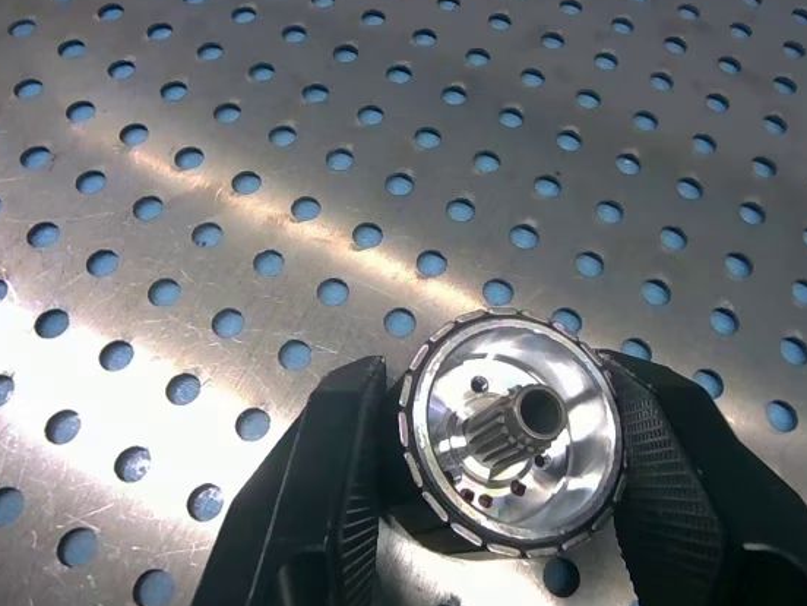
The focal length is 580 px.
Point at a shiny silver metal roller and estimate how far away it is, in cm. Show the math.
Location: (513, 451)
Edge pixels: (505, 553), (517, 315)
Span in the image = √((517 − 505)² + (553 − 315)²) = 238 px
Real span ≈ 3.7 cm
Distance = focal length × real span / span in the image = 580 × 3.7 / 238 = 9.0 cm
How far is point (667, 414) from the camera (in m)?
0.078
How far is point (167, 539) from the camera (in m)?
0.100
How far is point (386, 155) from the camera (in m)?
0.141
